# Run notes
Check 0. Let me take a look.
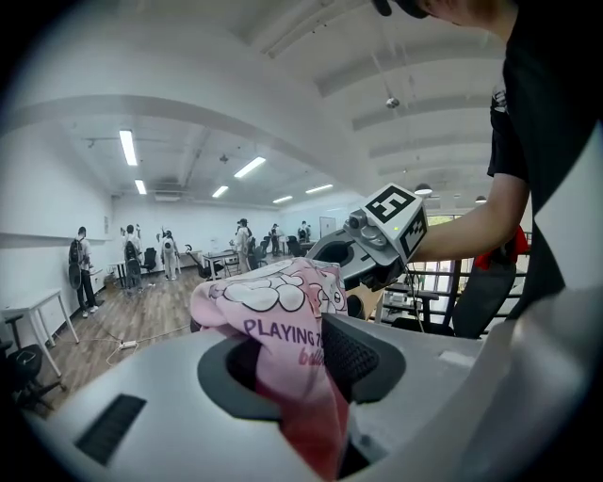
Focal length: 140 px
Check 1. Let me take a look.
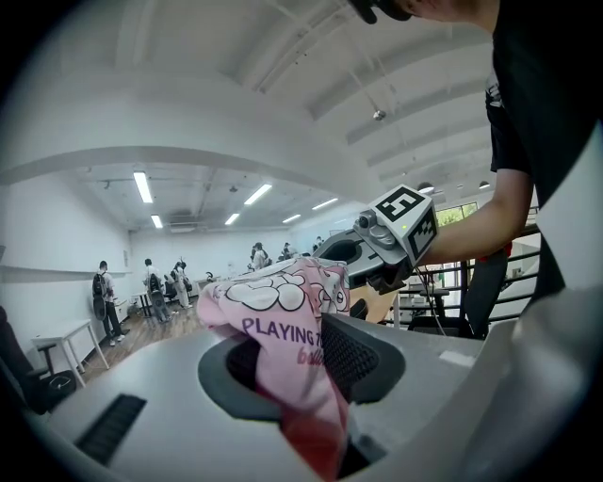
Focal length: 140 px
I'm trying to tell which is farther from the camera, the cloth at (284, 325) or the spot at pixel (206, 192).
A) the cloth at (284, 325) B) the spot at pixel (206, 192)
B
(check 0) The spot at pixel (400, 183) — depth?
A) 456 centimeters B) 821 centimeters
A
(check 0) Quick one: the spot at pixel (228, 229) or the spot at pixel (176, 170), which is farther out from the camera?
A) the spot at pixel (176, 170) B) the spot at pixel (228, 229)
B
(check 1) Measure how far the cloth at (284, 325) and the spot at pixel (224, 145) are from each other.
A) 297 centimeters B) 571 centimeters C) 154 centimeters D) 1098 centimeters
C
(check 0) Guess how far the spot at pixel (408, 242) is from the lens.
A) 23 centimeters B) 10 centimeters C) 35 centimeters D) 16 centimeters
D
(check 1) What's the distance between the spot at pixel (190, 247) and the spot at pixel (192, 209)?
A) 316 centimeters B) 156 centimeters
B
